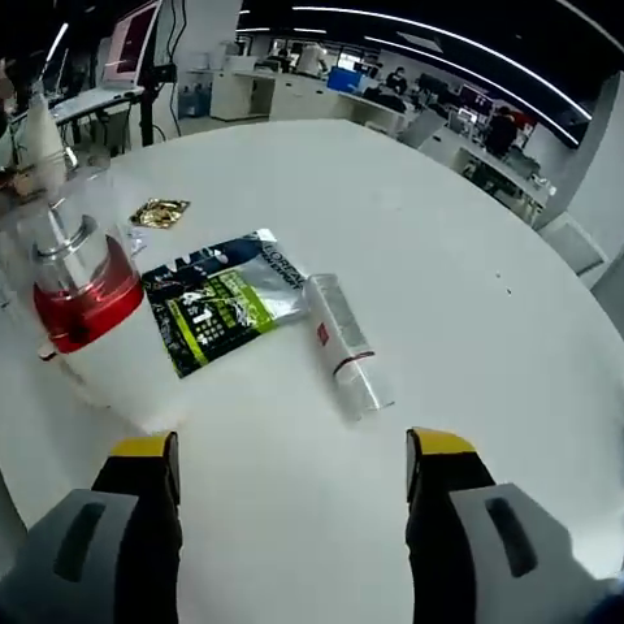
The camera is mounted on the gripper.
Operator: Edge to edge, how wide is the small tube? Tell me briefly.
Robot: Width-wise, the small tube comes in at 0.033 metres.
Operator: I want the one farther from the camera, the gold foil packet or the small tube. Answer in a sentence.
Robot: Depth comparison of the gold foil packet and the small tube: the farther is the gold foil packet.
